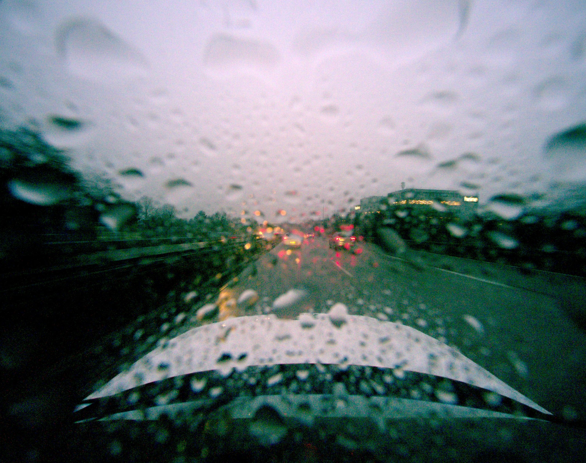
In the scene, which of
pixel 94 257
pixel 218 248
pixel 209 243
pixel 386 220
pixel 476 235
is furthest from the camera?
pixel 386 220

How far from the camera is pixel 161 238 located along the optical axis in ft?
19.9

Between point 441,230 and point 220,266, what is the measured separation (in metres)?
19.7

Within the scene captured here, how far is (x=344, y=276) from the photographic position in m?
7.41

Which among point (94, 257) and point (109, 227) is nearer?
point (94, 257)

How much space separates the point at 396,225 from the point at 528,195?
24.4 metres

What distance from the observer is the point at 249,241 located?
1746 centimetres

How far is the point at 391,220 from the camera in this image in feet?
95.1

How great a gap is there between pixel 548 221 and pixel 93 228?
3489 centimetres

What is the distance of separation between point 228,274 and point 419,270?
7.28m

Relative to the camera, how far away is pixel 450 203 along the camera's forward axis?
25229 mm

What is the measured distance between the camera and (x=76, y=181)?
24.7m

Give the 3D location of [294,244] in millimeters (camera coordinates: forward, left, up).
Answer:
(19811, 245, -1256)

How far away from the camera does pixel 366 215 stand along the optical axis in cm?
4207

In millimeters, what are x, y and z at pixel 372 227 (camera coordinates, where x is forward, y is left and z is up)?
(35452, -12185, 371)

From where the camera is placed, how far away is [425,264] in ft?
31.6

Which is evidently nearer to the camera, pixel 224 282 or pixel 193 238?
pixel 224 282

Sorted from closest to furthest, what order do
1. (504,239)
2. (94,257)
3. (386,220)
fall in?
(94,257), (504,239), (386,220)

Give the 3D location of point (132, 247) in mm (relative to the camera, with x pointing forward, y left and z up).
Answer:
(4842, 3637, -373)

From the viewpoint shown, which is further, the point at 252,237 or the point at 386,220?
the point at 386,220

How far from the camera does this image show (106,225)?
72.8ft

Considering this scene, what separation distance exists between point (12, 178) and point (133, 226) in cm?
1207

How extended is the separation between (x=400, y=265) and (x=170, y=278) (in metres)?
8.79
